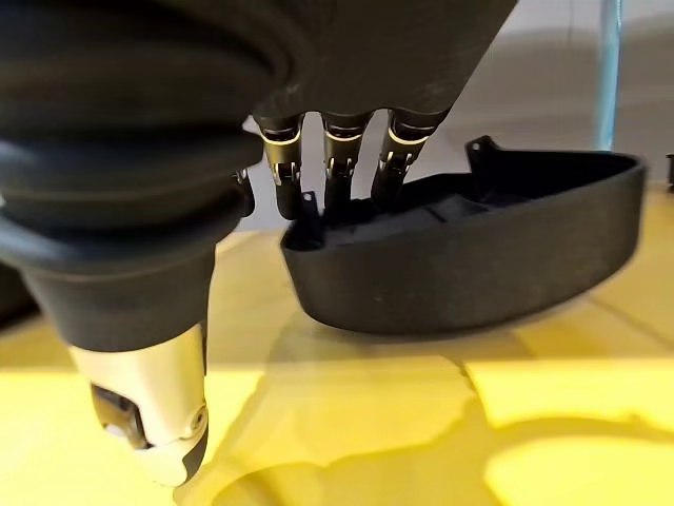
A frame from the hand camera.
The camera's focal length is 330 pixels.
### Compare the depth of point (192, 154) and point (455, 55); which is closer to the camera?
point (192, 154)

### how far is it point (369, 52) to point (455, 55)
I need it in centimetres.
2.0

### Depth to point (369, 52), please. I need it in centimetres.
6.7

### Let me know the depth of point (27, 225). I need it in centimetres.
4.9

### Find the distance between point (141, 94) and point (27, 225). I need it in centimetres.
2.6

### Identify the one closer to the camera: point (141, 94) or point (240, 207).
point (141, 94)

